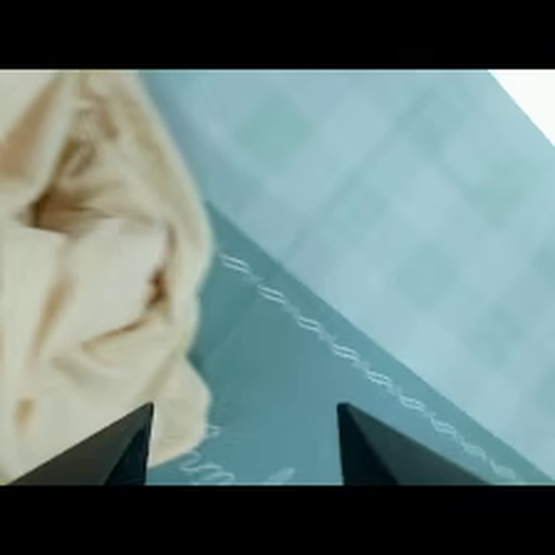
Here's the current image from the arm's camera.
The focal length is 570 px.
[request] how far away is the spot at pixel (154,130) from the camera in this shot
Answer in centimeters.
[reply] ~34.9 centimeters.
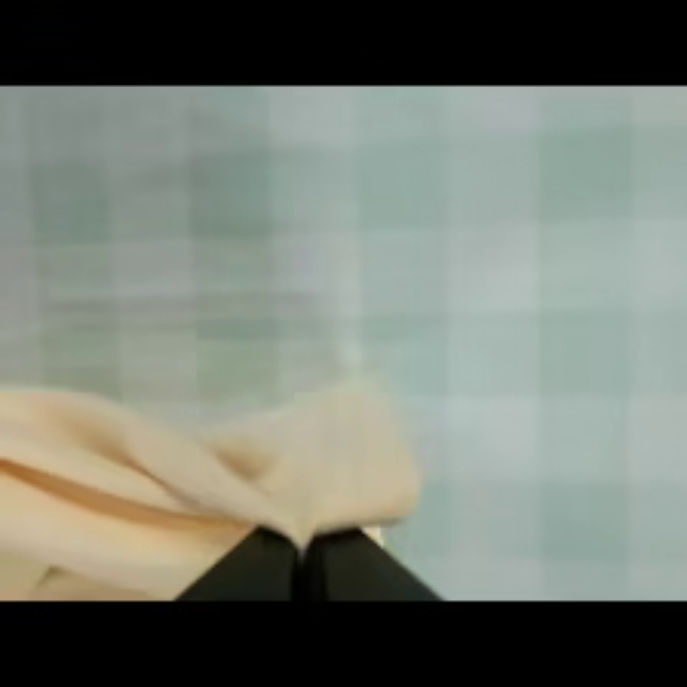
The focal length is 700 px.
[request] how far away is the spot at pixel (253,412) from the camera in this shot
Answer in centimeters.
[reply] ~34.5 centimeters.
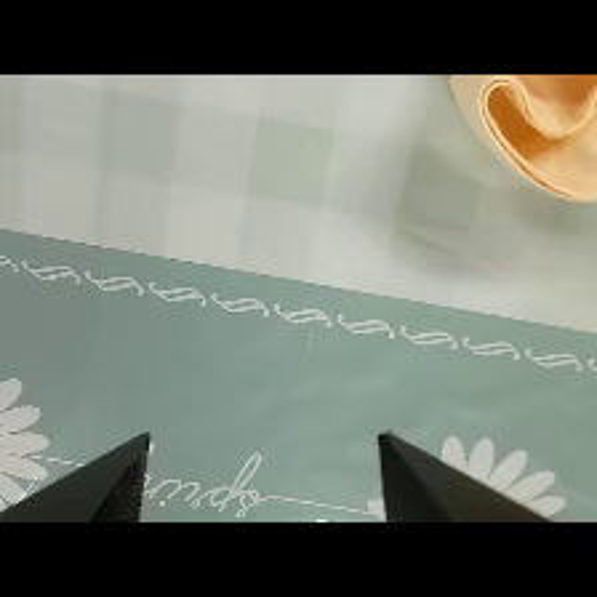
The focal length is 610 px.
[request] how far away is the spot at pixel (123,121) from the camera in this shot
Answer in centimeters.
[reply] ~31.7 centimeters.
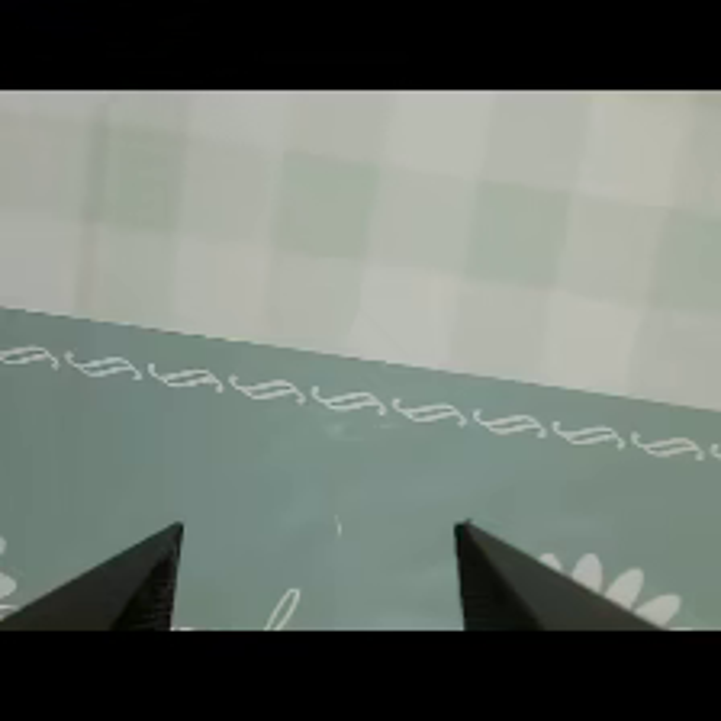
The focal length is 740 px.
[request] how far away is the spot at pixel (127,497) from the camera in this shot
Answer in centimeters.
[reply] ~32.9 centimeters.
